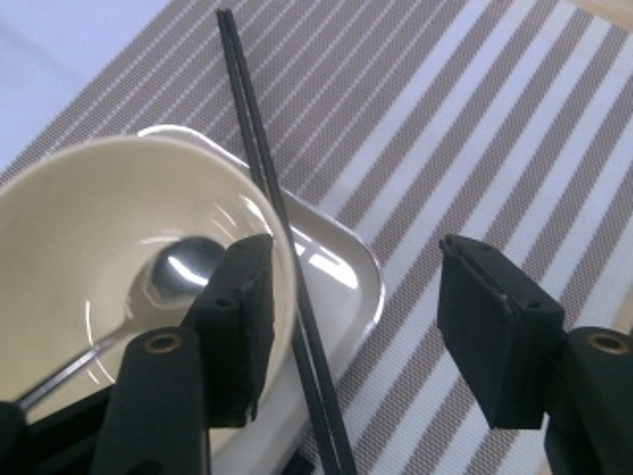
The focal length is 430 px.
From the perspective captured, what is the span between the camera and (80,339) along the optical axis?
187 mm

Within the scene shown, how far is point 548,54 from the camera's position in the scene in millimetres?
249

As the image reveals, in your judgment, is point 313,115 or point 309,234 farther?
point 313,115

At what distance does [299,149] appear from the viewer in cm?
23.2

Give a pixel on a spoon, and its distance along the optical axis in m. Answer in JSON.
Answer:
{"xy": [180, 268], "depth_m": 0.180}

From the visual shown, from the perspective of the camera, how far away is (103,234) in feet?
0.608

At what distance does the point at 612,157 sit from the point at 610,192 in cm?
2.1

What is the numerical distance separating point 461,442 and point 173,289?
143 mm

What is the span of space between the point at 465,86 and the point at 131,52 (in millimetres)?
195

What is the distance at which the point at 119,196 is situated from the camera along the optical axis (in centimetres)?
17.7

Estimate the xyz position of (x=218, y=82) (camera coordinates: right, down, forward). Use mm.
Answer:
(-56, -89, 246)

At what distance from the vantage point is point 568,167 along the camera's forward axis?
228mm

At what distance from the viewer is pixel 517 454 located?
0.189m

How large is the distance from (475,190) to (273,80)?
0.128 m

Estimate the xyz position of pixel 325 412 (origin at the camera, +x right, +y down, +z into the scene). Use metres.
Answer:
(0.004, 0.076, 0.187)

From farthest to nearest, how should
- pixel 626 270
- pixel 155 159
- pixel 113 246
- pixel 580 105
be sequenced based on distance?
pixel 580 105
pixel 626 270
pixel 113 246
pixel 155 159

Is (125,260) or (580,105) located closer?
(125,260)

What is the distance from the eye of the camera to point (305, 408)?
19.3 cm
